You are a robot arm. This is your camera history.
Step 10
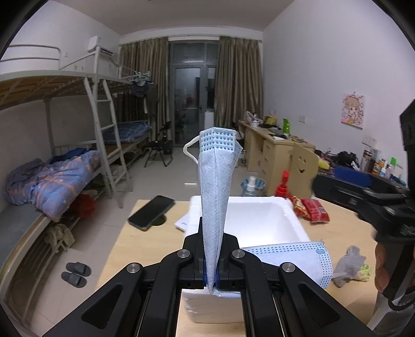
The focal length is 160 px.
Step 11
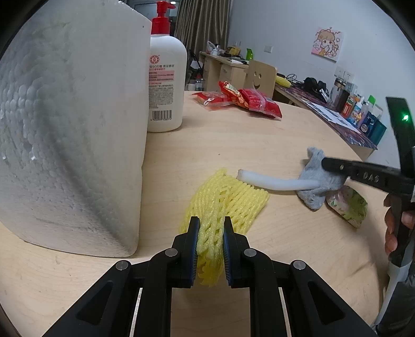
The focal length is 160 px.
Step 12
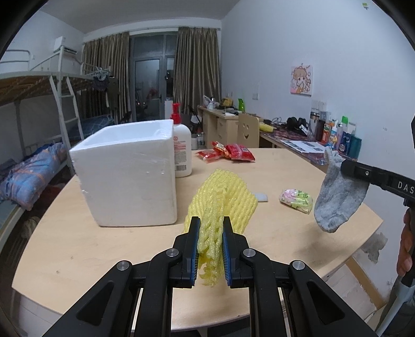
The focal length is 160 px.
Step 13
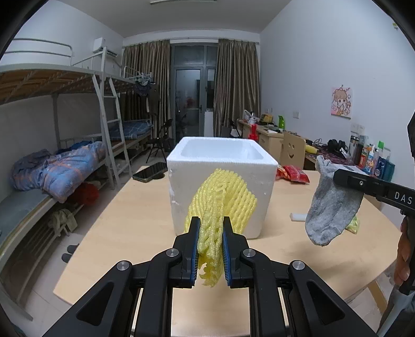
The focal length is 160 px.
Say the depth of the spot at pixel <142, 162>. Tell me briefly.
Close to 9.5 feet.

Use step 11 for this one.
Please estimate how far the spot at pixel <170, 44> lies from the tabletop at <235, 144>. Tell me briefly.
Best guess: 0.6 feet.

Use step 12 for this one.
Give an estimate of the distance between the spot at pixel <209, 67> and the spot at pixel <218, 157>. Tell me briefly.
That's roughly 11.6 feet.

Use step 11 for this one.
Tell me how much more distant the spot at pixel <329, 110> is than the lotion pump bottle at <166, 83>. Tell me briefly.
Something like 1.5 feet.

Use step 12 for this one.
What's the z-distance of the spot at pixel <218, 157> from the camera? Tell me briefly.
It's 1.8 feet away.

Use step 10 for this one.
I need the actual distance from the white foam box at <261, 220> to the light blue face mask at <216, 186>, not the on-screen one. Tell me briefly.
About 0.8 feet.

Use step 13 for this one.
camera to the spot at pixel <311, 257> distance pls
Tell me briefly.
It's 0.8 feet away.

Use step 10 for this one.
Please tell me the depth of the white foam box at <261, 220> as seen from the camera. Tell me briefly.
Looks like 0.9 feet.

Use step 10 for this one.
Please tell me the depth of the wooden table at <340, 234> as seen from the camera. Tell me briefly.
That's 1.2 feet.

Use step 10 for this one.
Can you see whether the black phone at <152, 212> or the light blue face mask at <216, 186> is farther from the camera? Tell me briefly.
The more distant is the black phone.

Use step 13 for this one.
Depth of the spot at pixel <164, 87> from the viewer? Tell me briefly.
Roughly 10.9 feet.

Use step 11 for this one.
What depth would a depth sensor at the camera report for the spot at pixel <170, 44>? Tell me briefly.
Maybe 0.5 feet.

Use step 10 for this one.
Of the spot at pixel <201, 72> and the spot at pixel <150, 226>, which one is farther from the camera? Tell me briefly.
The spot at pixel <201, 72> is farther.

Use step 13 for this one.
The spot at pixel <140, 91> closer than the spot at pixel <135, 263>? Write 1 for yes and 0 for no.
0

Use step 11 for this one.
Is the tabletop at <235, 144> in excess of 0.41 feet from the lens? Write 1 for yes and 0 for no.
1

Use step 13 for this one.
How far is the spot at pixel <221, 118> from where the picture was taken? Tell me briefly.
11.8 feet from the camera.

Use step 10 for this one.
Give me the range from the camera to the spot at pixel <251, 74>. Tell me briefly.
About 10.2 feet from the camera.

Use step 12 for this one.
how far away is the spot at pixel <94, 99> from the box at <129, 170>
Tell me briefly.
Approximately 13.2 feet.

